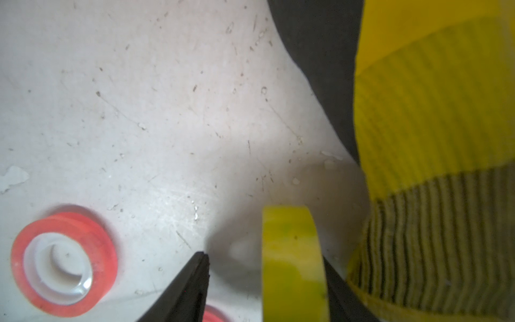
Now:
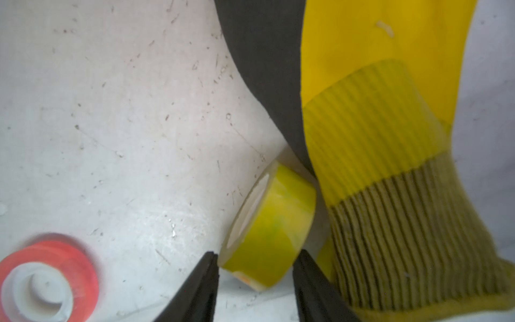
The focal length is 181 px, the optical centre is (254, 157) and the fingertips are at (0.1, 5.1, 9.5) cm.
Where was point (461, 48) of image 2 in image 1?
out of view
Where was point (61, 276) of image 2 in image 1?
[81, 249]
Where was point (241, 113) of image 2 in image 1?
[279, 87]
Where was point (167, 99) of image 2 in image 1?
[196, 67]
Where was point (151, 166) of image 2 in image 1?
[175, 141]
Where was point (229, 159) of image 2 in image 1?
[261, 139]
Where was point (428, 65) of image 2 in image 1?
out of view
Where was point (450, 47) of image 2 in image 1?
out of view
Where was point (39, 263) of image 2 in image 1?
[60, 234]
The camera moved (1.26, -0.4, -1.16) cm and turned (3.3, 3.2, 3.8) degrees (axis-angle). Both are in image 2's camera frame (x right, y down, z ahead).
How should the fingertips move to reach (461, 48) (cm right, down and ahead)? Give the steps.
In image 1: out of view, so can't triangulate
Depth ~ 8.2 cm
Right of the camera ~ 9.5 cm
Down from the camera ~ -4.6 cm
From the fingertips = (right, down, depth) - fingertips = (9.5, -4.6, 8.2) - (0.1, 5.1, 9.5) = (9.4, -9.7, -1.3) cm
Between the fingers? no
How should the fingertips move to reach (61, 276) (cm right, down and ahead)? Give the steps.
In image 1: (81, 249)
Lens distortion: small
With the camera's turn undone = (81, 249) rotated by (-3.3, -3.2, -3.8) degrees = (61, 281)
Shift in y = 281 - 276 = 5 px, too small to triangulate
Depth ~ 10.0 cm
Right of the camera ~ -10.7 cm
Down from the camera ~ 6.2 cm
From the fingertips = (right, down, depth) - fingertips = (-10.7, 6.2, 10.0) - (0.1, 5.1, 9.5) = (-10.8, 1.1, 0.5) cm
Between the fingers? no
